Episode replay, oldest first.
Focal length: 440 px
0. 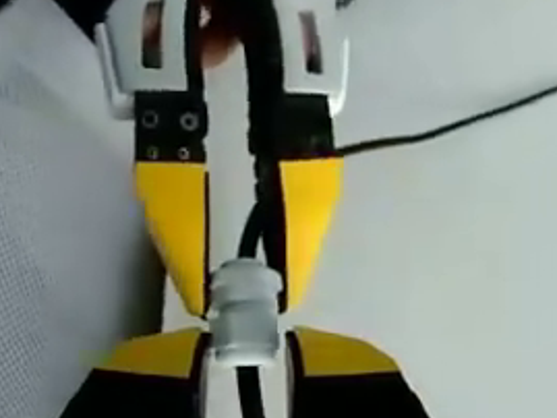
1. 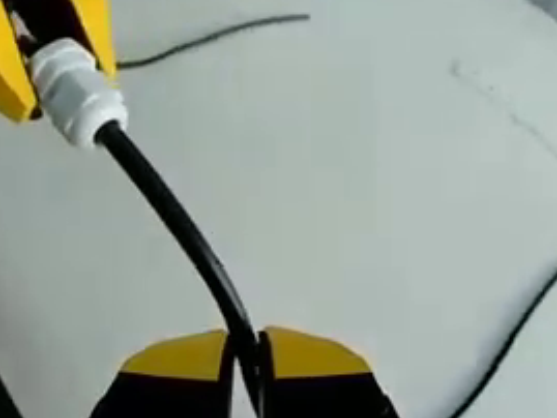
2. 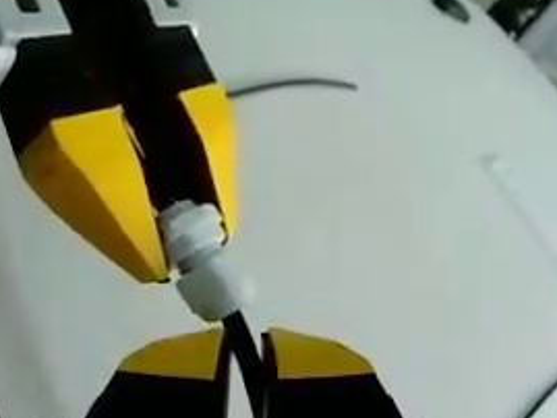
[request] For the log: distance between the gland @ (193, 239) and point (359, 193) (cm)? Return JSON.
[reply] {"result_cm": 31.6}
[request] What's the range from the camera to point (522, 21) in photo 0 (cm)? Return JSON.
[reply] {"result_cm": 40.6}
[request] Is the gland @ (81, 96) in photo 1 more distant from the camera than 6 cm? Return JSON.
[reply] {"result": true}
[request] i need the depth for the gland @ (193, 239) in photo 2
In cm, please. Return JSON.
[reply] {"result_cm": 11.3}
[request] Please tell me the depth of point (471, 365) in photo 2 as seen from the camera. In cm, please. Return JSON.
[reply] {"result_cm": 35.2}
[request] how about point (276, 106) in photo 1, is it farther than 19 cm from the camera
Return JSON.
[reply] {"result": true}
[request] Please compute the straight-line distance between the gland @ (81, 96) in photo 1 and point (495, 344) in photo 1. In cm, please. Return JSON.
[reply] {"result_cm": 31.6}
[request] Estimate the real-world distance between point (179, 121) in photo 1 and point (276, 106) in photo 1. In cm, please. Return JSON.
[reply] {"result_cm": 9.3}
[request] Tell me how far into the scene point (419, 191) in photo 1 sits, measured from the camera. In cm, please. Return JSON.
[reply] {"result_cm": 36.9}
